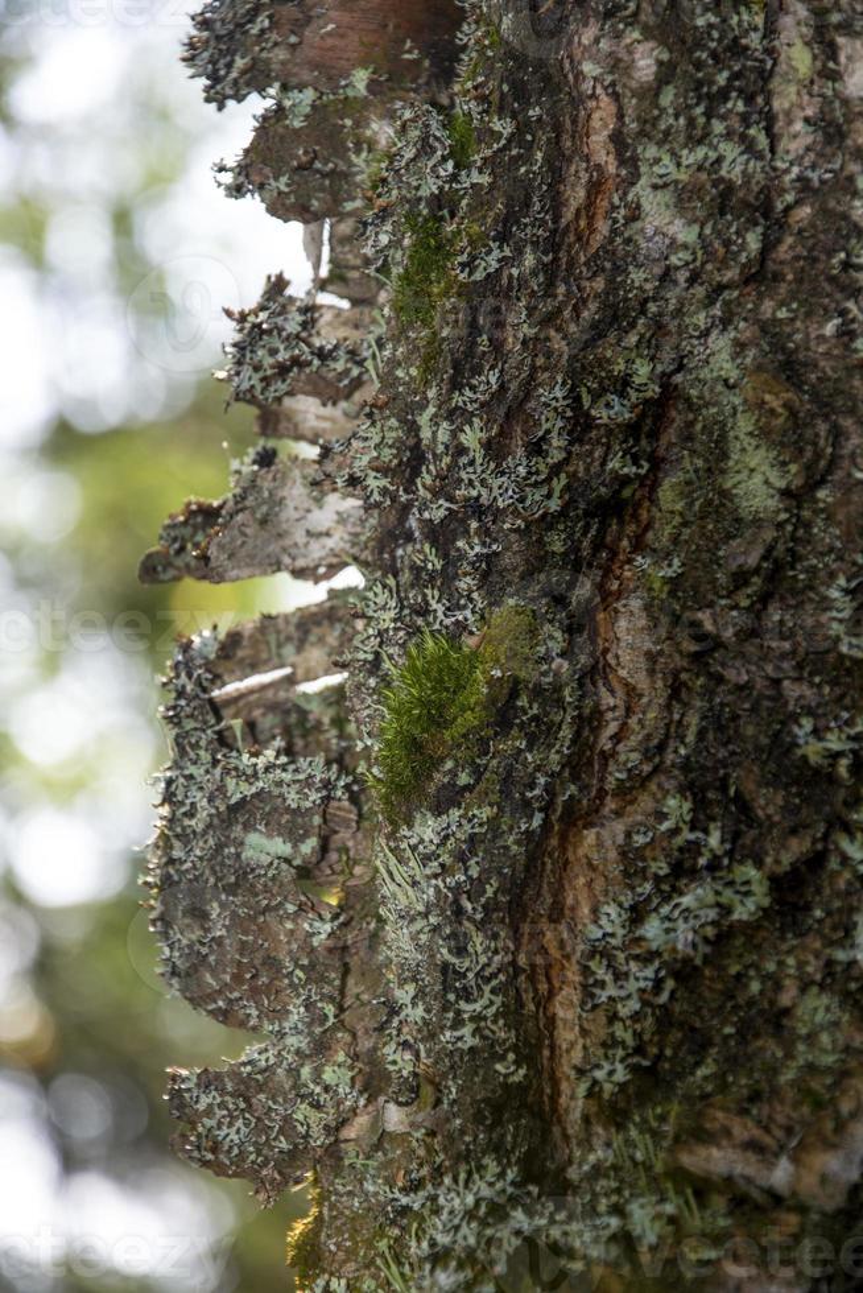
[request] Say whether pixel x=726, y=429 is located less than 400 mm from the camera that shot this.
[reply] yes
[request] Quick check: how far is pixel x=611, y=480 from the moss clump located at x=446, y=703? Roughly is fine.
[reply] around 59 mm
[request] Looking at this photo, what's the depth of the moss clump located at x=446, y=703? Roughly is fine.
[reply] around 327 mm
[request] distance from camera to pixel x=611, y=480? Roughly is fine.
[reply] around 316 mm
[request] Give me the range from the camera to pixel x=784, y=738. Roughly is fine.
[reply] around 297 mm
